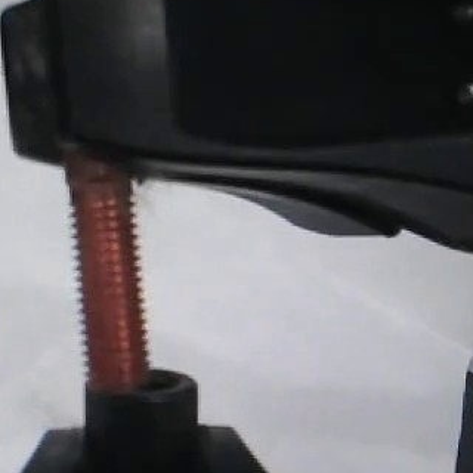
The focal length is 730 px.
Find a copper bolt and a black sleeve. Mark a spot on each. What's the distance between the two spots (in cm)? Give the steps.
Copper bolt: pixel (107, 274), depth ≈ 10.5 cm
Black sleeve: pixel (138, 448), depth ≈ 10.3 cm
Difference in the image plane ≈ 2.5 cm
Depth difference = 10.5 - 10.3 = 0.2 cm
Total distance = √(difference in the image plane² + depth difference²) = √(2.5² + 0.2²) = 2.5 cm
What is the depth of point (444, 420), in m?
0.564
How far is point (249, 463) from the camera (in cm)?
10.1
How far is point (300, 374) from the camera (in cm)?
55.0
